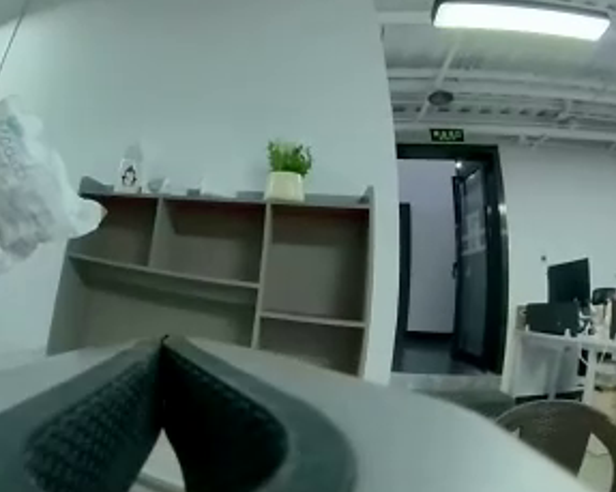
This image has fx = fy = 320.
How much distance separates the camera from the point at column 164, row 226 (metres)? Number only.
0.885
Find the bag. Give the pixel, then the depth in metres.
column 5, row 185, 0.116 metres
